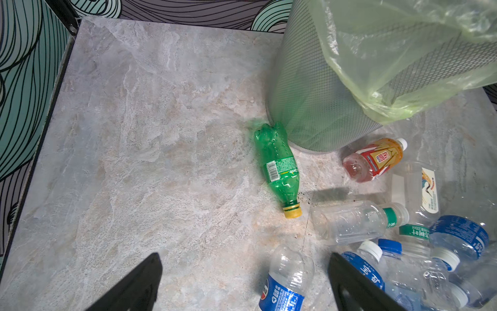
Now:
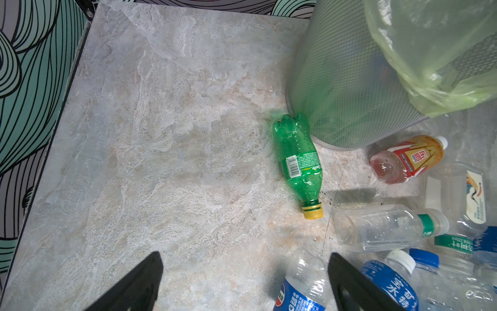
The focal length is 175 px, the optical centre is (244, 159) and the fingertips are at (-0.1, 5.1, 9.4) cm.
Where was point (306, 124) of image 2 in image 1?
[283, 132]
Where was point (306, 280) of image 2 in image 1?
[287, 274]
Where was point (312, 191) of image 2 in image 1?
[290, 192]
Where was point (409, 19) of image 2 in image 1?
[351, 51]
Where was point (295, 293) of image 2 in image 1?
[277, 285]
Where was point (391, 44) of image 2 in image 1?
[341, 69]
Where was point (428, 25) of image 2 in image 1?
[364, 57]
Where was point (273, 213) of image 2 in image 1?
[257, 215]
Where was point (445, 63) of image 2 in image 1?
[382, 84]
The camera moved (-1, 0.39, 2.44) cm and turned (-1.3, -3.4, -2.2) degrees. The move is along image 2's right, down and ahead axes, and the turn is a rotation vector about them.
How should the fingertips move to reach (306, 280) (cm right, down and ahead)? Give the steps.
In image 1: (287, 274)
Lens distortion: small
Corrected for the turn = (287, 274) rotated by (1.3, 3.4, 2.2) degrees = (293, 272)
Disparity in x = 293 − 306 = -13 px
Pixels from centre = 293 − 244 = 49 px
Depth = (focal length × move right − pixels from centre × move ahead) ÷ disparity = (175 × (-1) − 49 × 2.44) ÷ (-13) = (-175 − 119.56) ÷ (-13) = -294.56 ÷ (-13) = 22.7 cm
Right of the camera ≈ 8.0 cm
Down from the camera ≈ 14.7 cm
Offset = (right, down, depth) − fingertips = (8.0, 14.7, 22.7) − (-0.1, 5.1, 9.4) = (8.1, 9.6, 13.3) cm
Between the fingers? no
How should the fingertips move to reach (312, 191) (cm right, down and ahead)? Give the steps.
In image 1: (290, 192)
Lens distortion: small
Corrected for the turn = (290, 192) rotated by (1.3, 3.4, 2.2) degrees = (300, 190)
Disparity in x = 300 − 312 = -12 px
Pixels from centre = 300 − 244 = 56 px
Depth = (focal length × move right − pixels from centre × move ahead) ÷ disparity = (175 × (-1) − 56 × 2.44) ÷ (-12) = (-175 − 136.64) ÷ (-12) = -311.64 ÷ (-12) = 26.0 cm
Right of the camera ≈ 10.0 cm
Down from the camera ≈ 4.3 cm
Offset = (right, down, depth) − fingertips = (10.0, 4.3, 26.0) − (-0.1, 5.1, 9.4) = (10.1, -0.8, 16.6) cm
Between the fingers? no
